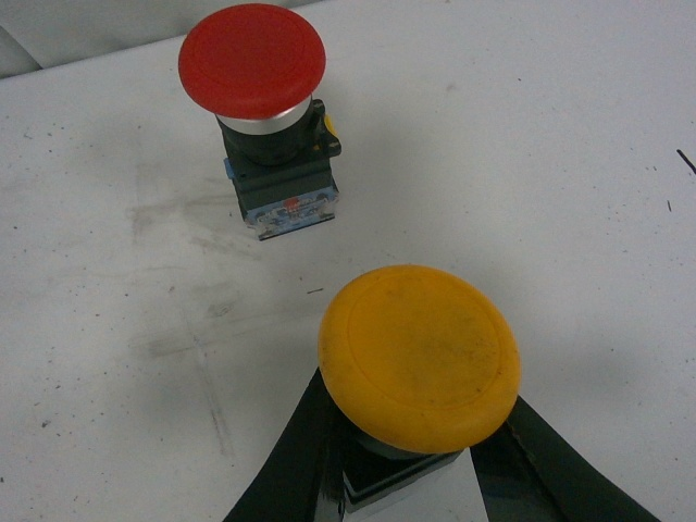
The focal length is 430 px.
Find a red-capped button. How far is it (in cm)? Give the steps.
Position in the image: (252, 60)
Endpoints: (178, 61), (324, 61)
Apparent span = 324 - 178 = 146 px
True span ≈ 3.7 cm
Depth = focal length * true span / apparent span = 430 * 3.7 / 146 = 10.9 cm
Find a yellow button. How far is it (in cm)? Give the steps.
Position in the image: (419, 359)
Endpoints: (319, 359), (518, 359)
Apparent span = 518 - 319 = 199 px
True span ≈ 3.5 cm
Depth = focal length * true span / apparent span = 430 * 3.5 / 199 = 7.6 cm
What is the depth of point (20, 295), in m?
0.164
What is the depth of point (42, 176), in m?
0.185
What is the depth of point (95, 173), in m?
0.185
